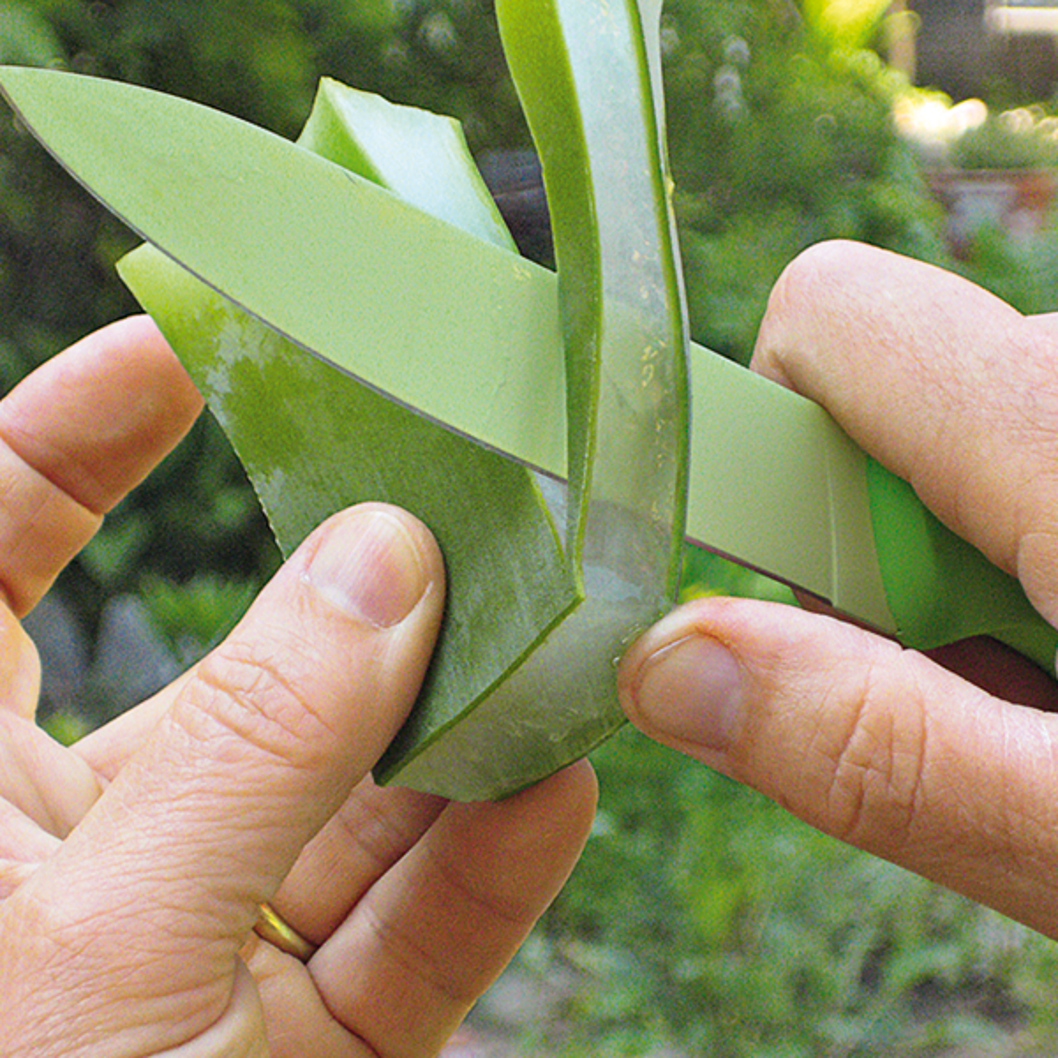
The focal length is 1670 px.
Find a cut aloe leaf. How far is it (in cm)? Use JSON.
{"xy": [379, 436], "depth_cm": 16.7}
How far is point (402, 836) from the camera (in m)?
0.227
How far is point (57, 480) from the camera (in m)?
0.237
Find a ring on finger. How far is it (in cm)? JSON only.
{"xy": [283, 935], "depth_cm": 21.7}
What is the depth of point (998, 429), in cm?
17.4
